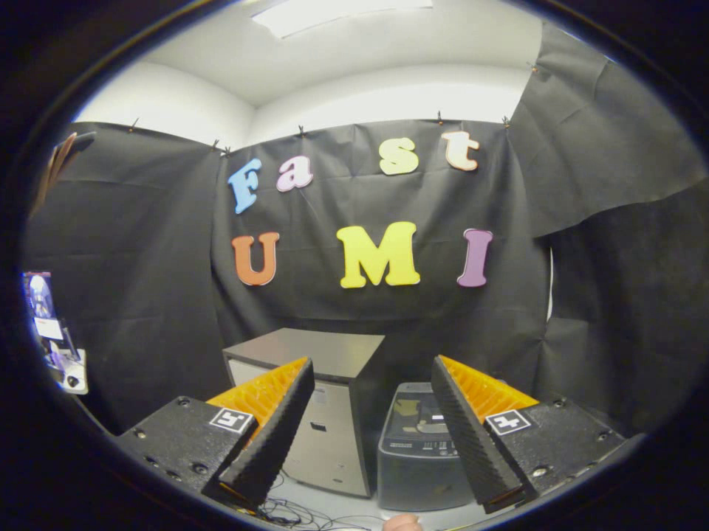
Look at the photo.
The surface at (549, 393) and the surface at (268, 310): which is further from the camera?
the surface at (268, 310)
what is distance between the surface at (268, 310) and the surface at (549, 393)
around 1432 mm
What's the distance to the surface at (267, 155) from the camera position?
around 1247 mm
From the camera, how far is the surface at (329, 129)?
around 1163 mm
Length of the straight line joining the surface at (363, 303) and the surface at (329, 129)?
around 1130 mm
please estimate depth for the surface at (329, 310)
around 1105 mm
